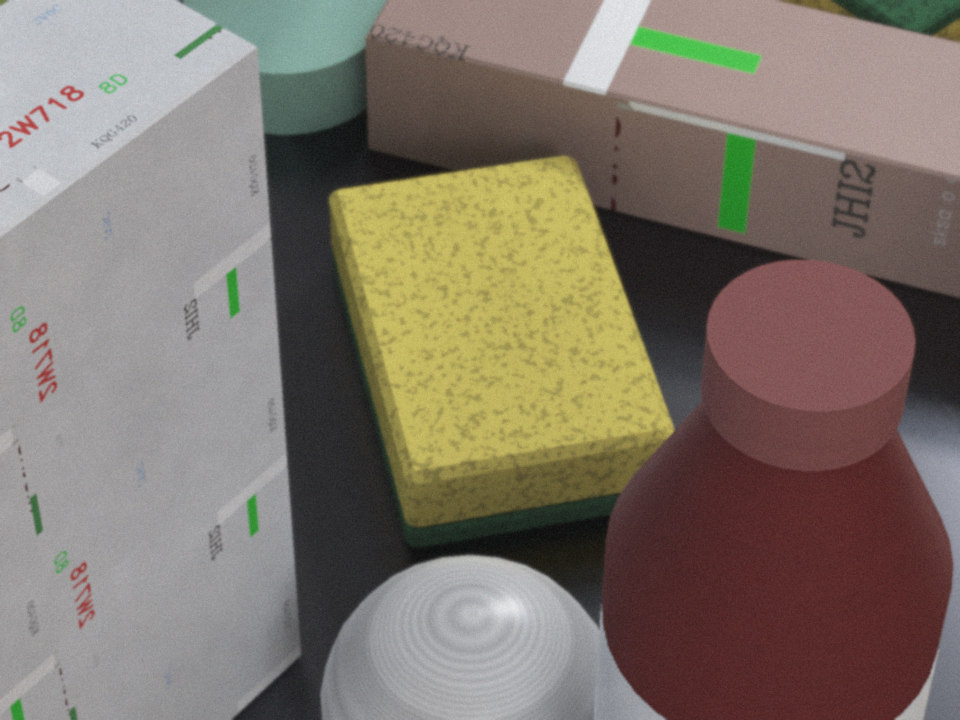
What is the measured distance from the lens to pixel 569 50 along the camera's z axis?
2.039 ft

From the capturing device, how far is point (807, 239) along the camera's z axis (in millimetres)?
622

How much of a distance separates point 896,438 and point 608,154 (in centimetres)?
23.5

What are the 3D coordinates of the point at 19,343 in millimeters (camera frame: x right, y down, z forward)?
(-72, -3, 415)

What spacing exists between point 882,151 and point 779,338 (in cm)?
22.5

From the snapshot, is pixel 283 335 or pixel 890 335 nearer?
pixel 890 335

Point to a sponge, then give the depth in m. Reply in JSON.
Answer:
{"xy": [494, 348], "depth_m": 0.575}

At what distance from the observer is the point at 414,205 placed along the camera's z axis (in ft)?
1.984

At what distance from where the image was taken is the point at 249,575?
514mm

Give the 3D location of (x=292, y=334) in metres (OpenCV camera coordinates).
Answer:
(-0.043, -0.006, 0.611)

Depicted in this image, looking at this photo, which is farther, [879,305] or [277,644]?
[277,644]

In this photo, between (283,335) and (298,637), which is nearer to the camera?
(298,637)

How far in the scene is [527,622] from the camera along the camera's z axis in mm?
487

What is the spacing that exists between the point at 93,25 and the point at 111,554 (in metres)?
0.097

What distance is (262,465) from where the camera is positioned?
49.6 centimetres

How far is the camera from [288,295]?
0.619 meters

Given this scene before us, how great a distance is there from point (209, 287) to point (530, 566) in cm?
13.9

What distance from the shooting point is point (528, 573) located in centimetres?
50.1
